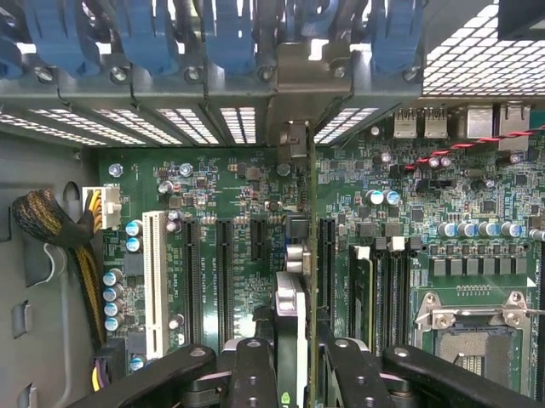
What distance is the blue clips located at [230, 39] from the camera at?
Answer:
8 centimetres
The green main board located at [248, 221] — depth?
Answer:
20 centimetres
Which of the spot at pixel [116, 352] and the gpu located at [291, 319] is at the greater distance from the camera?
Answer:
The spot at pixel [116, 352]
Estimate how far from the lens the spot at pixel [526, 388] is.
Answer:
21 centimetres
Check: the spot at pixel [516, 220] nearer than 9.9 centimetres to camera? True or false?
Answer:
False
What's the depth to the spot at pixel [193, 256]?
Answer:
20 centimetres
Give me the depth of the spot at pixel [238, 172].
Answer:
20 centimetres
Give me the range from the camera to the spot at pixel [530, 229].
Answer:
21 centimetres
